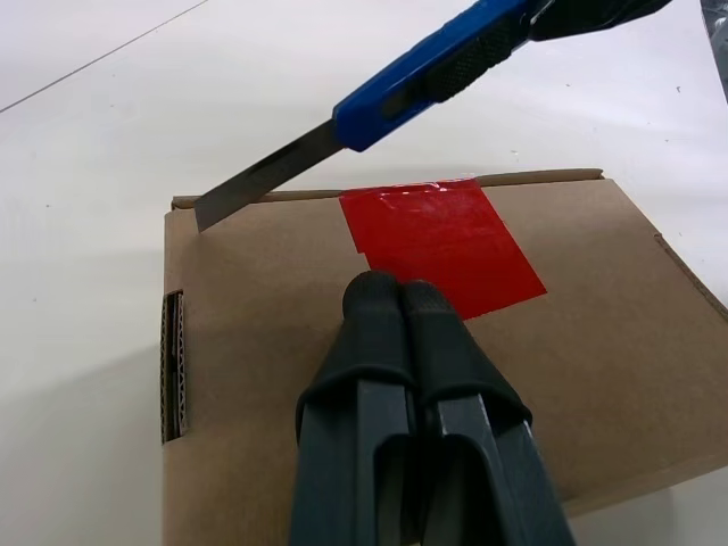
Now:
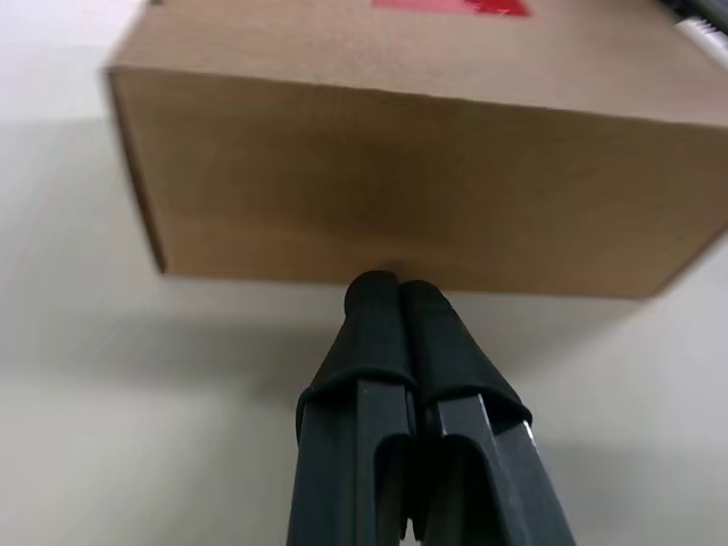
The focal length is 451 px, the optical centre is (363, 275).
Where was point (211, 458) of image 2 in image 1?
out of view
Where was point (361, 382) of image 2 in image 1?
on the gripper
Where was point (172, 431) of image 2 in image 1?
out of view
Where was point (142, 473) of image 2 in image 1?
out of view
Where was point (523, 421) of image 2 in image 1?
on the gripper
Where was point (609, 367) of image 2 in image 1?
out of view
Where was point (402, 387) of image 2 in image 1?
on the gripper
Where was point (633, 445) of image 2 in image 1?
out of view
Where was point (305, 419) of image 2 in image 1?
on the gripper
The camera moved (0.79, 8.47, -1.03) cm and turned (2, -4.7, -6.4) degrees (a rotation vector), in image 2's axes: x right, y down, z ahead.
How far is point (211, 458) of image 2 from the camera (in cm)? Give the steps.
In image 1: out of view, so can't triangulate
Estimated depth ≈ 9.1 cm
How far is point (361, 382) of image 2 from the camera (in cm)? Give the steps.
In image 1: it moves with the camera, so can't triangulate
Estimated depth ≈ 6.4 cm
